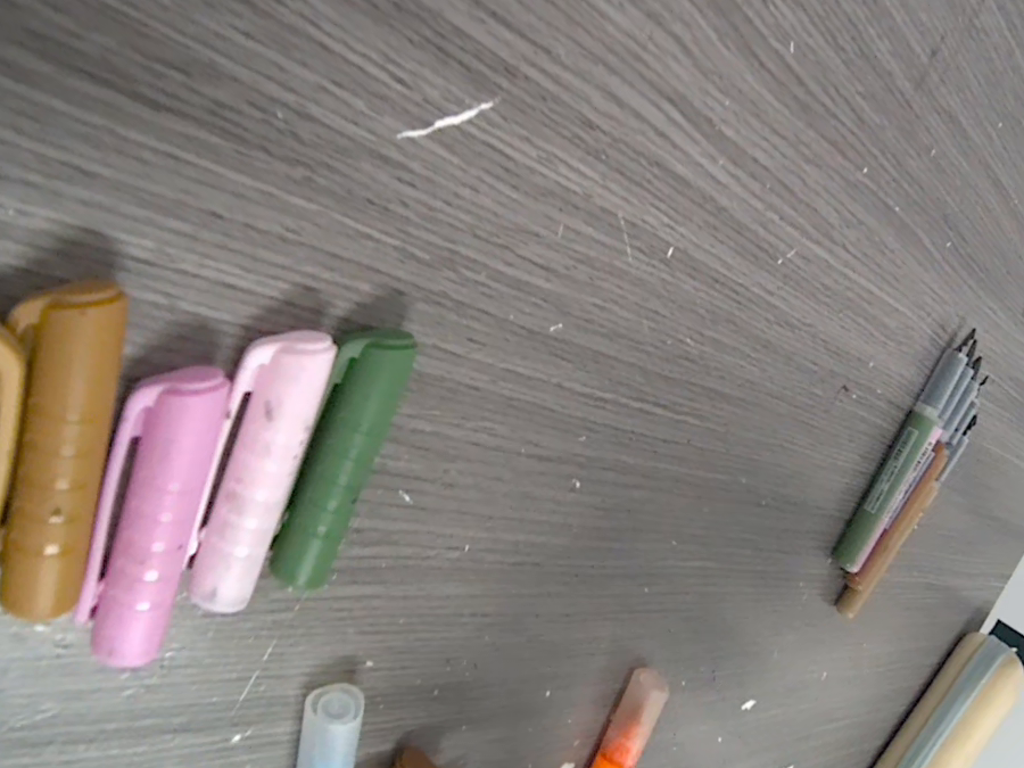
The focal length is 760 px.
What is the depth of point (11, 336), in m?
0.122
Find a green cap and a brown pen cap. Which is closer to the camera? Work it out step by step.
Green cap: at (373, 368), depth: about 16.1 cm
Brown pen cap: at (69, 325), depth: about 12.3 cm
Comparison: 12.3 < 16.1
Closer to the camera: brown pen cap
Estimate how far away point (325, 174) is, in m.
0.150
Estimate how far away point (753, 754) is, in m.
0.433
